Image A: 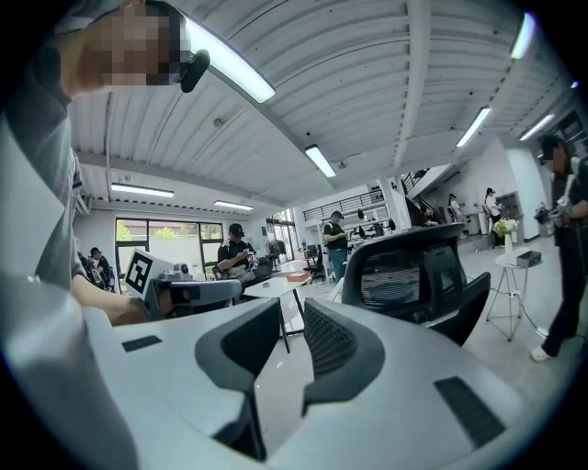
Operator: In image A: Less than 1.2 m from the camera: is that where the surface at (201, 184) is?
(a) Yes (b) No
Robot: (b) No
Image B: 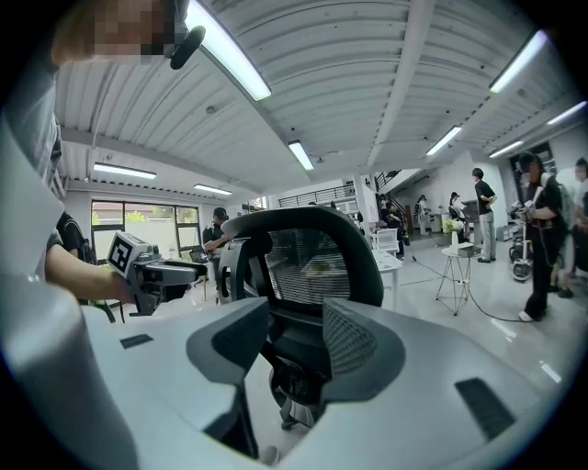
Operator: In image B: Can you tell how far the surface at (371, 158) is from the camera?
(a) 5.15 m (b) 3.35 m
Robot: (b) 3.35 m
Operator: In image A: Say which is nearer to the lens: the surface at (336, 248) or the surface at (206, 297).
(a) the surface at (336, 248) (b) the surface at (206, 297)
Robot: (b) the surface at (206, 297)
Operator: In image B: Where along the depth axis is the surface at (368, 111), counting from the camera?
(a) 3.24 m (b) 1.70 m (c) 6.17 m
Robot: (b) 1.70 m
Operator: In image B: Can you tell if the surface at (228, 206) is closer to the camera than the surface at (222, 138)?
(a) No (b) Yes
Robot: (a) No
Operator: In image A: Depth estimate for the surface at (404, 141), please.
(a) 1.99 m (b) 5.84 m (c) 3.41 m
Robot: (a) 1.99 m
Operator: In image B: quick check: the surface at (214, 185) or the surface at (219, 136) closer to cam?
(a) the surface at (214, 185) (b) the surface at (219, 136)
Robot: (b) the surface at (219, 136)
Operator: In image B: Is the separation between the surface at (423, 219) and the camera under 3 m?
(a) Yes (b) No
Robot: (b) No
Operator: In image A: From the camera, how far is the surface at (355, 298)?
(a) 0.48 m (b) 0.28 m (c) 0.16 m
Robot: (b) 0.28 m
